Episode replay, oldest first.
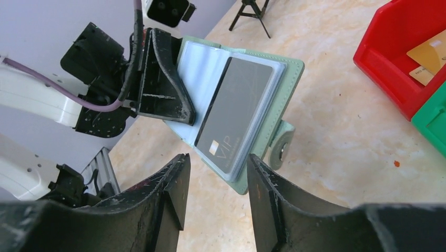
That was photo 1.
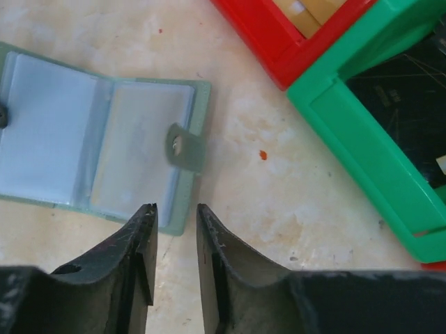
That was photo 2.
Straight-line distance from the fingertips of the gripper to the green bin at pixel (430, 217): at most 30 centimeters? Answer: Yep.
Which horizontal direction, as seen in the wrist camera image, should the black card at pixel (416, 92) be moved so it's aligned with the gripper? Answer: Left.
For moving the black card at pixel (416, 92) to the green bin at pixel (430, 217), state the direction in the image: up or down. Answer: Down.
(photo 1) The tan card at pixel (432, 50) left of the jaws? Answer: Nope.
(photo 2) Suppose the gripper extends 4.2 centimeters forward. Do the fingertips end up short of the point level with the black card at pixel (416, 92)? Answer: Yep.
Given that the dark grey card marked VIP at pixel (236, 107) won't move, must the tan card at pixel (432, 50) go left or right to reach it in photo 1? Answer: Left.
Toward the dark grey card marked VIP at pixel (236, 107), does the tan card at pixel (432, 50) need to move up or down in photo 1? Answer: Down.
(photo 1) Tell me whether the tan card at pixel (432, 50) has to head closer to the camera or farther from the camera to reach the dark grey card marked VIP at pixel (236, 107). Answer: Closer.
